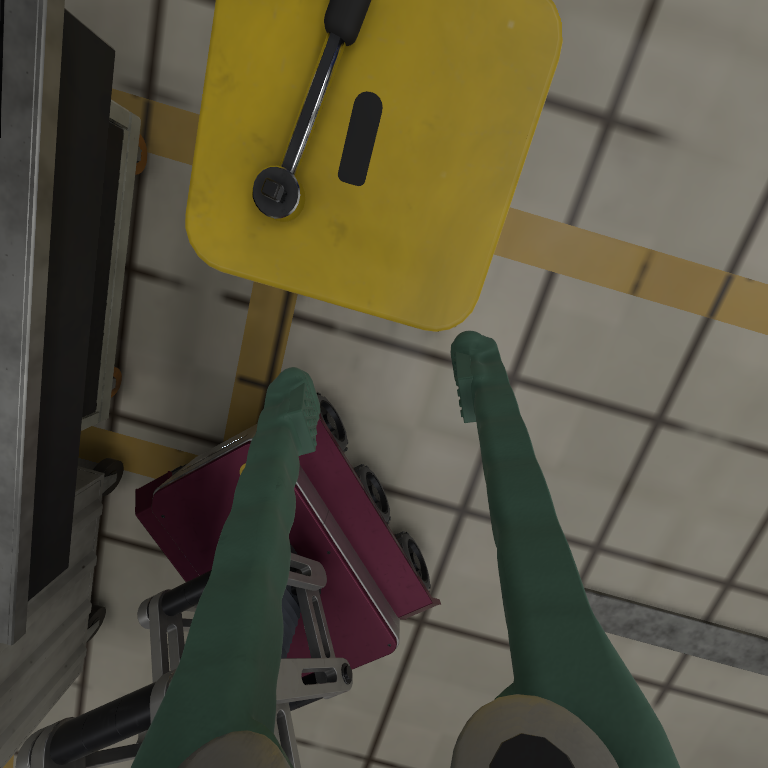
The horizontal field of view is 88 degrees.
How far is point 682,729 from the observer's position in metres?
1.29

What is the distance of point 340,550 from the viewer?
88.1 cm

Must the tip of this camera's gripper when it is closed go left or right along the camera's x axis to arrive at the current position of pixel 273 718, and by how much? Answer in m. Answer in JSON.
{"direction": "left", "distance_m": 0.018}

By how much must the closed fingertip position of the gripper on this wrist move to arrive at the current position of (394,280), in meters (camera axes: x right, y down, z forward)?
(0.010, -0.090, 0.181)

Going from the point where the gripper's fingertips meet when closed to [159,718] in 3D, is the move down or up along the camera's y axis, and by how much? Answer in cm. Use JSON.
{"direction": "down", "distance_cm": 5.0}

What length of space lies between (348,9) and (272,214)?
15.3cm

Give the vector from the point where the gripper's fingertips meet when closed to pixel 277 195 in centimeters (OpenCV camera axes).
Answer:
(-8.4, -14.6, 13.8)

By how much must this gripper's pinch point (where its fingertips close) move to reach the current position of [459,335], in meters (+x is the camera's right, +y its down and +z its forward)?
(0.031, -0.017, -0.013)

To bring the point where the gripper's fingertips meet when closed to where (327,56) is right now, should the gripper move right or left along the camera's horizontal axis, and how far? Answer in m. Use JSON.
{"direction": "left", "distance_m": 0.043}

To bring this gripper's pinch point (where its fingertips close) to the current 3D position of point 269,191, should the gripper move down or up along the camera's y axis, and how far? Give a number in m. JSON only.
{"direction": "up", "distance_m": 0.147}

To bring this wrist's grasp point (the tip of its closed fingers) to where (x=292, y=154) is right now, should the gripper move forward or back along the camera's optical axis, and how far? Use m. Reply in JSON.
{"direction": "forward", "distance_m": 0.145}

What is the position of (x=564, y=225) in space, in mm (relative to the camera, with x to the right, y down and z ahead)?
(426, -374, 935)

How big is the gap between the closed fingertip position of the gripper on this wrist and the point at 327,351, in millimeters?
877

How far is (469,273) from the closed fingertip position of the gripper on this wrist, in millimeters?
214

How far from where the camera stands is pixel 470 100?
318mm

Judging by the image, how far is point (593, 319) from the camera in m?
0.98

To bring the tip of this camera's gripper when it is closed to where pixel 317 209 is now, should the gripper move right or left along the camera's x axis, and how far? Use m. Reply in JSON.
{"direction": "left", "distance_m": 0.057}

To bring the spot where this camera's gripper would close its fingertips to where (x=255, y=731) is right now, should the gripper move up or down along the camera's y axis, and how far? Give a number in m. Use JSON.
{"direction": "down", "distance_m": 0.051}
